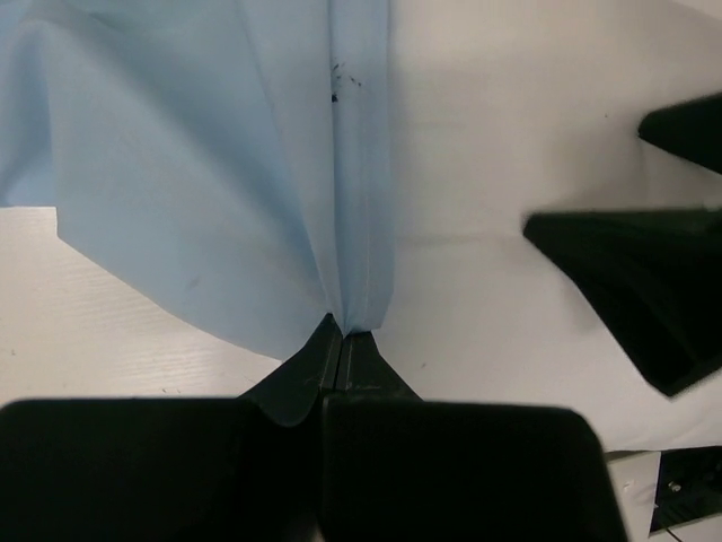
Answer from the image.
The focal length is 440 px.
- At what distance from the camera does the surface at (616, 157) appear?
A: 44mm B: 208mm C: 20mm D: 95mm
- B
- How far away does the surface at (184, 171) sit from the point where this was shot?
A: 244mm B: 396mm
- A
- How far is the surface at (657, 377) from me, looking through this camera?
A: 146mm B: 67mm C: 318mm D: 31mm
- A
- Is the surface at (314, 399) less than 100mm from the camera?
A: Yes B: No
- A
